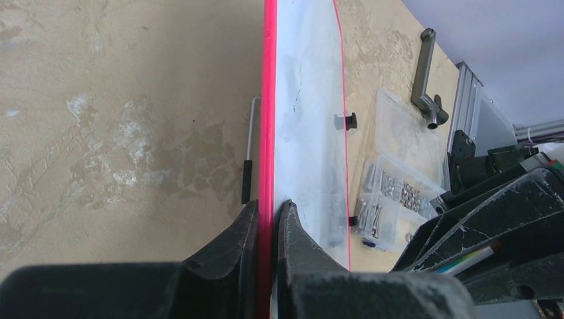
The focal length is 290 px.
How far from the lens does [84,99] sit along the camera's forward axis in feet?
0.904

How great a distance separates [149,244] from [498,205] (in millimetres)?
292

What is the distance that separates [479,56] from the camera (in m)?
0.682

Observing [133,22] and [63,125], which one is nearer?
[63,125]

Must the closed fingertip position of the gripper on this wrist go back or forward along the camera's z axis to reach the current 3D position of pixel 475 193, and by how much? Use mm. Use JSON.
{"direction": "forward", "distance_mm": 53}

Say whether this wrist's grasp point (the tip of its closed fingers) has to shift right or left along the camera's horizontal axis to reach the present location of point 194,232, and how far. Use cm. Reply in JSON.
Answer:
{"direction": "left", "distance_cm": 9.2}

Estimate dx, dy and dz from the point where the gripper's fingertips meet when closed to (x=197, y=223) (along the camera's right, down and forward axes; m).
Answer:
(-0.090, 0.043, 0.165)

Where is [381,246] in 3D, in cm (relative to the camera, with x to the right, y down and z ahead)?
(14.0, 12.4, 42.1)

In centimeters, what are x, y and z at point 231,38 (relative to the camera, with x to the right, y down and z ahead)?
(-7.3, -16.3, 37.4)

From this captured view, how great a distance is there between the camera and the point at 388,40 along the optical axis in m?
0.560

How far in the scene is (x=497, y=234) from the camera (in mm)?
158

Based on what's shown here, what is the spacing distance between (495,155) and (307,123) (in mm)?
473

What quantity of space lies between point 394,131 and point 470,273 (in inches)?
15.20

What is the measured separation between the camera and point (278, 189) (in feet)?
0.451

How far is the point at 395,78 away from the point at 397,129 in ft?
0.346

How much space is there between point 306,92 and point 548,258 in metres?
0.166

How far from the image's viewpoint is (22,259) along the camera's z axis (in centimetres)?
23.5

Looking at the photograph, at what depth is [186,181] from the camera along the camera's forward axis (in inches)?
12.35

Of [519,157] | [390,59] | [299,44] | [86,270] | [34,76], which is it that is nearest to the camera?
[86,270]

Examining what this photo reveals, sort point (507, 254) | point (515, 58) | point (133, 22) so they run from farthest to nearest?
point (515, 58) > point (133, 22) > point (507, 254)

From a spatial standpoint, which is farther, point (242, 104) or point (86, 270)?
point (242, 104)

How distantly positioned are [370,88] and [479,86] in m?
0.420

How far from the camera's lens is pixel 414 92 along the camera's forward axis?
56.9 centimetres

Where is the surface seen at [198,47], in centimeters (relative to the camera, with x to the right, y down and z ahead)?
(-10.8, -14.0, 34.7)

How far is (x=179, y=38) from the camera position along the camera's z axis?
336 millimetres

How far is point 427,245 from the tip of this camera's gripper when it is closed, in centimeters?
12.1
